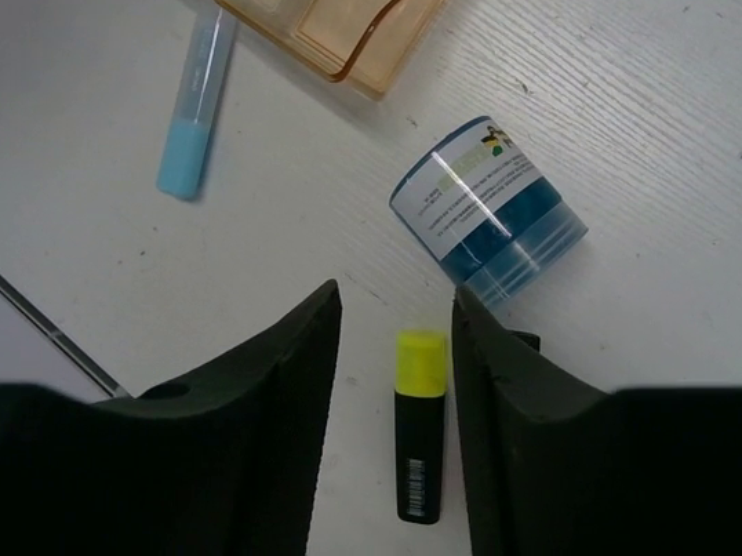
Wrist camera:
What's the physical length of the yellow highlighter, in cm? No need to be exact. Answer in JSON.
Answer:
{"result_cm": 11}
Please report the distance between the lens and the yellow highlighter. Use cm. No need to be exact. Answer in JSON.
Answer:
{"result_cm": 29}
Across, is the yellow highlighter bigger than 1 cm? Answer in JSON.
Answer:
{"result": true}
